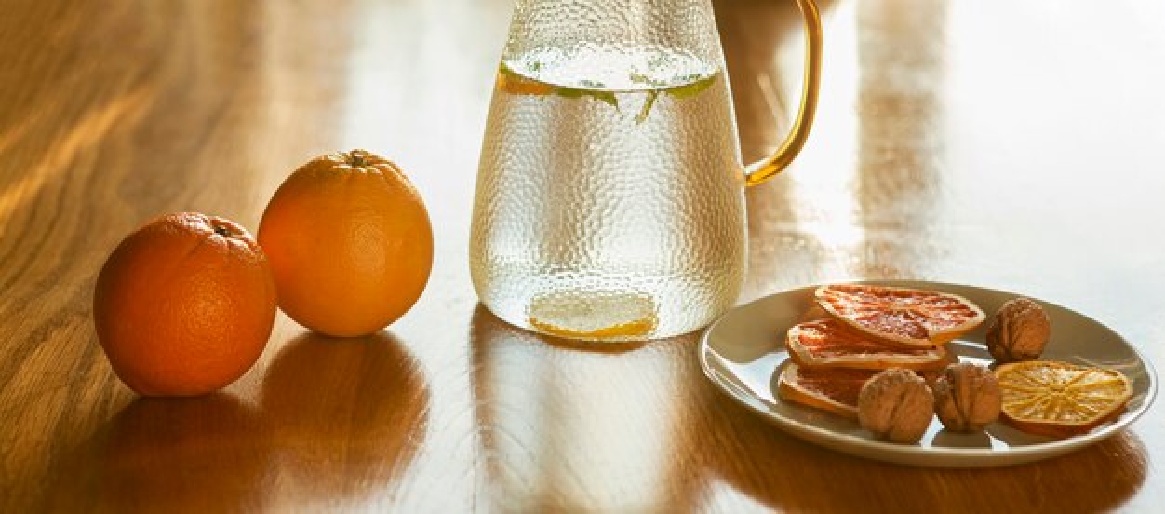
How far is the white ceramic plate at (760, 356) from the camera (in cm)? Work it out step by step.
Endpoints: (699, 362), (1156, 385)
True span ~ 20.3 cm
Apparent span = sqrt((1156 - 699)**2 + (385 - 362)**2) = 458 px
Focal length ~ 2360 px
Depth = focal length * true span / apparent span = 2360 * 20.3 / 458 = 104.6 cm
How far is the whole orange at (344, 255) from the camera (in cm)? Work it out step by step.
Endpoints: (348, 151), (347, 338)
True span ~ 8.7 cm
Apparent span = sqrt((348 - 347)**2 + (338 - 151)**2) = 187 px
Depth = focal length * true span / apparent span = 2360 * 8.7 / 187 = 109.8 cm
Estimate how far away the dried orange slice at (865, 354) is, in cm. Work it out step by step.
Endpoints: (785, 346), (948, 352)
True span ~ 7.2 cm
Apparent span = sqrt((948 - 785)**2 + (352 - 346)**2) = 163 px
Depth = focal length * true span / apparent span = 2360 * 7.2 / 163 = 104.2 cm
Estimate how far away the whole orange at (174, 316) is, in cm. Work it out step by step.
Endpoints: (92, 304), (277, 304)
True span ~ 8.0 cm
Apparent span = 277 - 92 = 185 px
Depth = focal length * true span / apparent span = 2360 * 8.0 / 185 = 102.1 cm
